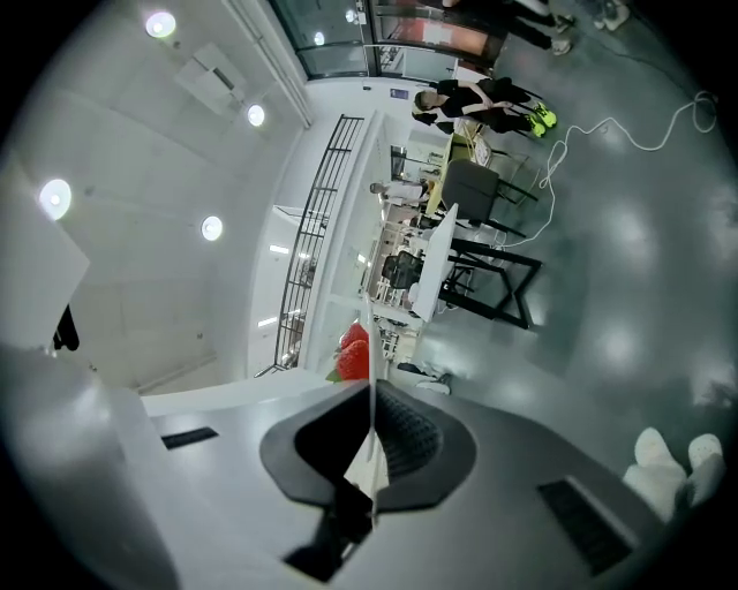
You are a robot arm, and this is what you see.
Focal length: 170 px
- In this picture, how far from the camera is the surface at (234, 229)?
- roughly 3.905m
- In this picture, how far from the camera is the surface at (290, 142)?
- roughly 4.235m
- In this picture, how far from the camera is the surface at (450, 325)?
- roughly 2.483m
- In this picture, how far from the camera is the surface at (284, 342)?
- roughly 4.821m
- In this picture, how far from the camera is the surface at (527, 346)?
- roughly 0.933m
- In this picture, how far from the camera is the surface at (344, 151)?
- roughly 4.165m
